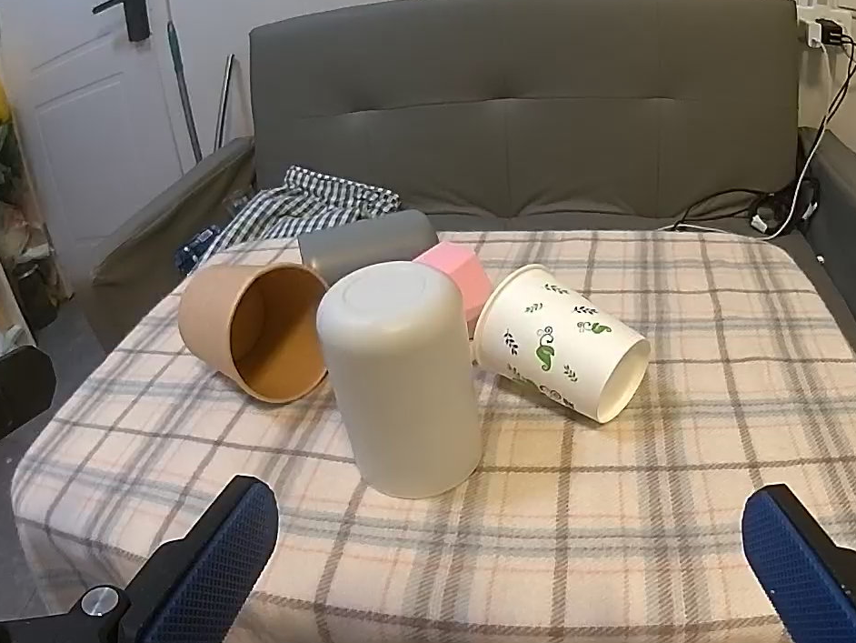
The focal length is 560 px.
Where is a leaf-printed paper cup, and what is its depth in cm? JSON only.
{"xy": [563, 344], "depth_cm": 29.2}
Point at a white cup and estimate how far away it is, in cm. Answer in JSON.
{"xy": [404, 385], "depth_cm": 23.5}
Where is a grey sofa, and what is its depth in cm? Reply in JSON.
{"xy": [532, 112], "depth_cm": 102.3}
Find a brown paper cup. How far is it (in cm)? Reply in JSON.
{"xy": [259, 330], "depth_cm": 39.3}
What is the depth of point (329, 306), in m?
0.240
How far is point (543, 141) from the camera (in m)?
1.041
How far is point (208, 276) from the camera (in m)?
0.335
